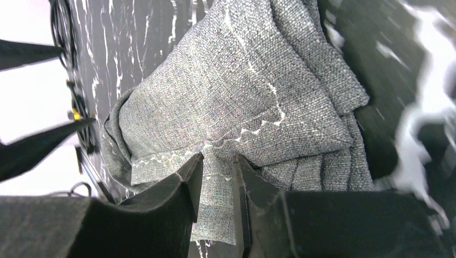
The distance from the fingertips to the cloth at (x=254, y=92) is 53 mm.
